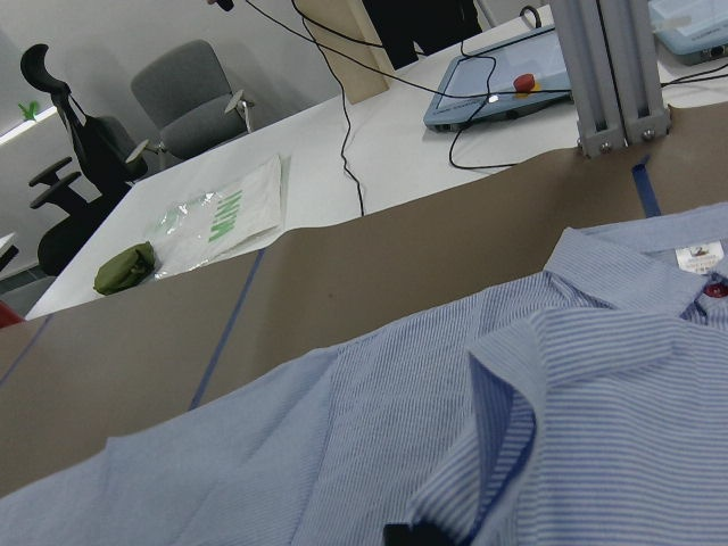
(1) Say the depth of the spot at pixel column 58, row 439.
Solution: roughly 0.541 meters
(2) The spot at pixel column 124, row 341 is how far from the camera?
Solution: roughly 0.627 meters
(3) Distance from camera to the spot at pixel column 302, row 232: does it exceed 1 meter?
Solution: no
(4) Distance, the spot at pixel column 546, row 251 to the spot at pixel column 596, row 191?
Solution: roughly 0.072 meters
(5) Could you figure out which of the spot at pixel column 404, row 421 and the spot at pixel column 498, row 232 is farther away?
Solution: the spot at pixel column 498, row 232
(6) At what distance from the camera does the spot at pixel column 596, row 191 appear?
Solution: roughly 0.429 meters
(7) From where this photo was taken, how far away is the spot at pixel column 546, row 251?
Solution: roughly 0.409 meters
(8) What's the 3D distance the spot at pixel column 124, row 341 to the spot at pixel column 302, row 232?
Solution: roughly 0.252 meters
